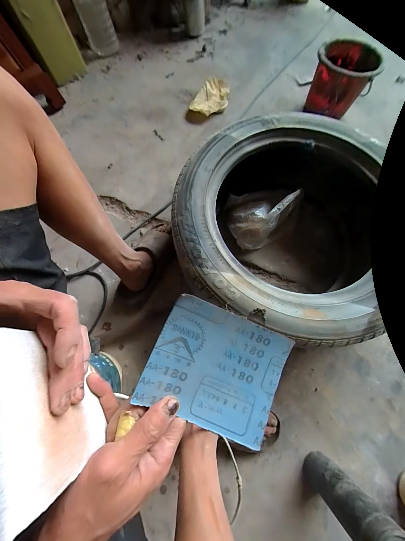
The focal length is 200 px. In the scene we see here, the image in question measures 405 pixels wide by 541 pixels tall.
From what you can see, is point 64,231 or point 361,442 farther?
point 361,442

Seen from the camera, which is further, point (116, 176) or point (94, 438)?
point (116, 176)

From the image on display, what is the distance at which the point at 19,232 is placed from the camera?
26.3 cm

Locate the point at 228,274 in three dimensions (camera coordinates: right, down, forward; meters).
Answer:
(0.052, 0.008, 0.402)

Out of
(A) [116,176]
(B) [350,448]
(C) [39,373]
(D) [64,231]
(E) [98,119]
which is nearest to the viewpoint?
(C) [39,373]

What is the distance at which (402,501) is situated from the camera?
0.444 meters

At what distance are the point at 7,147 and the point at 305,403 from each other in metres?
0.738

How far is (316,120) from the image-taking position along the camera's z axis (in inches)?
20.06

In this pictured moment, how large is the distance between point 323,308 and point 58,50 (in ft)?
4.282

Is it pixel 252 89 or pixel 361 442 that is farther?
pixel 252 89

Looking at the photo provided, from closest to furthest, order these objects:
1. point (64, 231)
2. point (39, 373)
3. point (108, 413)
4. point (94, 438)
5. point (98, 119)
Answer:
point (39, 373)
point (94, 438)
point (108, 413)
point (64, 231)
point (98, 119)

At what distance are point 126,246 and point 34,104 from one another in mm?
275

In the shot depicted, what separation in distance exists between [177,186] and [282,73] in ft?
2.766

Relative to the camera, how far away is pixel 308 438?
492mm

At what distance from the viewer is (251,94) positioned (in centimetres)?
81.7

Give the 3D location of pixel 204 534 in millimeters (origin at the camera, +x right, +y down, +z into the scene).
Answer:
(3, 349, 270)

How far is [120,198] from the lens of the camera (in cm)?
69.0

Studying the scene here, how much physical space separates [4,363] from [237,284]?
0.328 m

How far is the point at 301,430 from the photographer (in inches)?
19.57

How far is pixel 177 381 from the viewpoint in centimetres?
20.5

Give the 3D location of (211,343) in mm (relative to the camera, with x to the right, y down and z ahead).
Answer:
(9, 75, 210)

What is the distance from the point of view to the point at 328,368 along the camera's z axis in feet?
1.768

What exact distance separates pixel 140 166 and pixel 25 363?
0.719 metres
